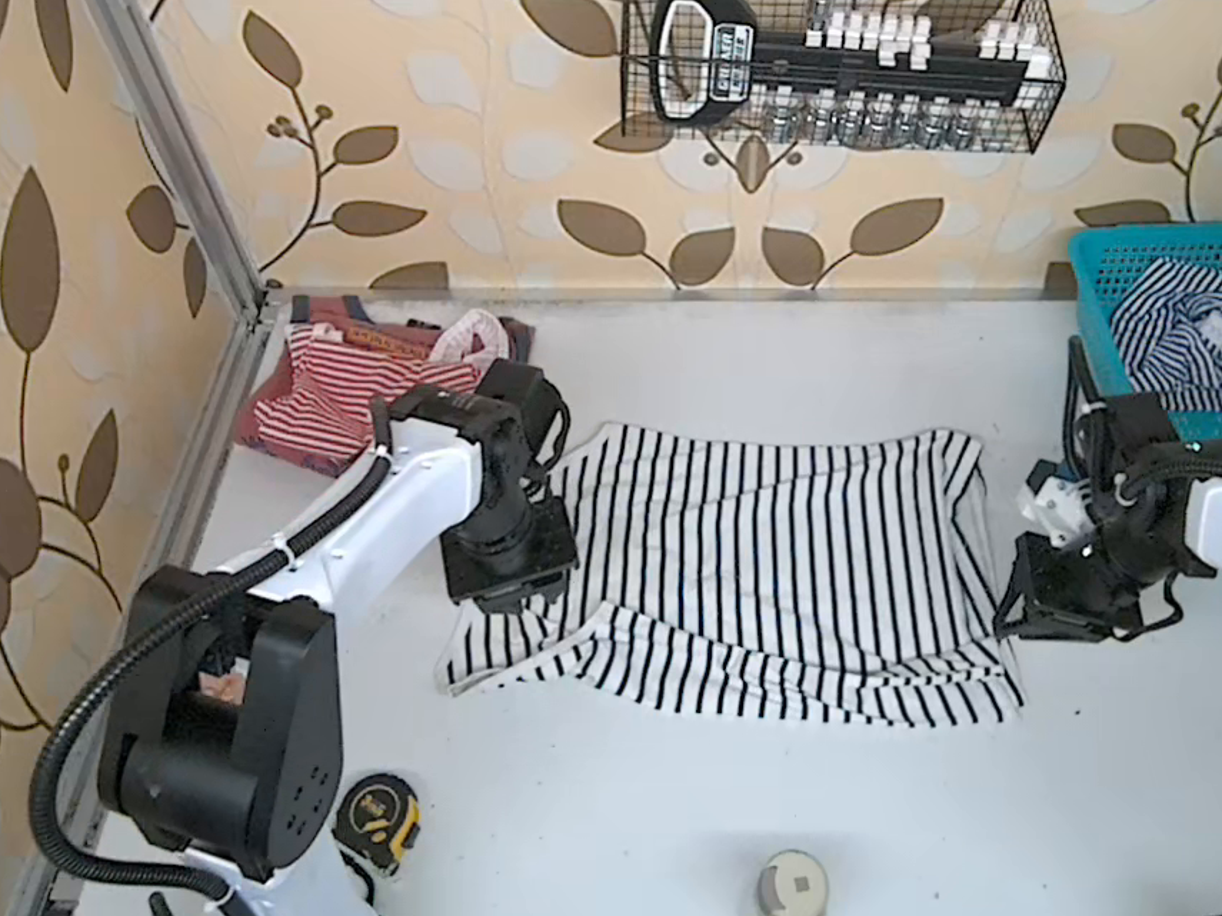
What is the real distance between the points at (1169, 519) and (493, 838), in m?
0.570
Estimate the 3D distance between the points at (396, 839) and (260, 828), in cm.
38.4
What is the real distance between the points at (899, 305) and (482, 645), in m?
0.609
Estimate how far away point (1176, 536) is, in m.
0.661
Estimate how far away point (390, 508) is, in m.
0.570
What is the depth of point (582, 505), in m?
1.037
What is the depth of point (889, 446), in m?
1.076
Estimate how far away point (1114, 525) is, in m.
0.757
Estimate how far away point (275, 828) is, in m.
0.469
